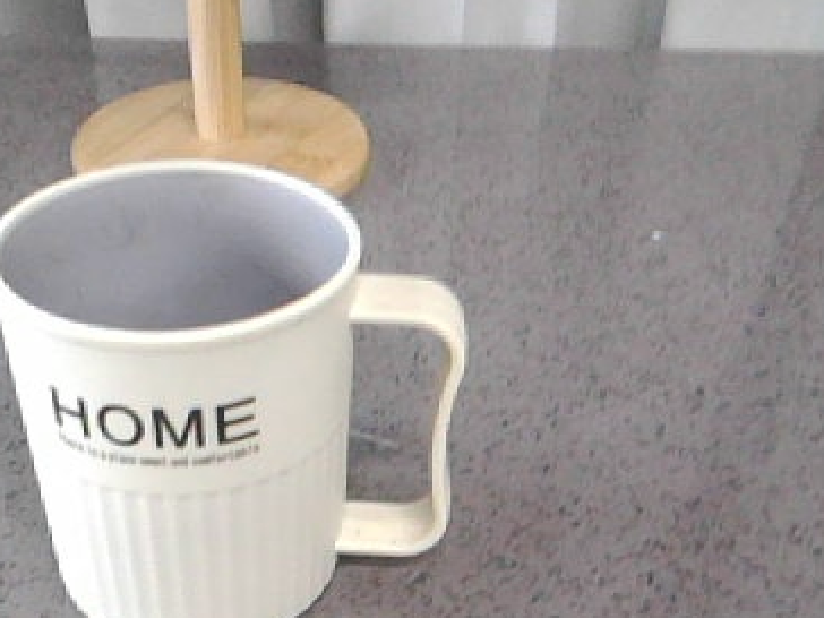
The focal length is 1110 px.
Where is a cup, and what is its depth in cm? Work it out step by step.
Pixel: (184, 299)
Edges: (189, 162), (303, 609)
Size in pixels = √((303 - 189)² + (609 - 162)²) = 461 px
Real size ≈ 11.7 cm
Distance from the camera = focal length × real size / size in pixels = 1110 × 11.7 / 461 = 28.2 cm
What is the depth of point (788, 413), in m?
0.36
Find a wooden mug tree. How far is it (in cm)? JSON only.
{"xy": [229, 114], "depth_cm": 49.3}
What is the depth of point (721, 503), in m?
0.33
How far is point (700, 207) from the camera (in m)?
0.47
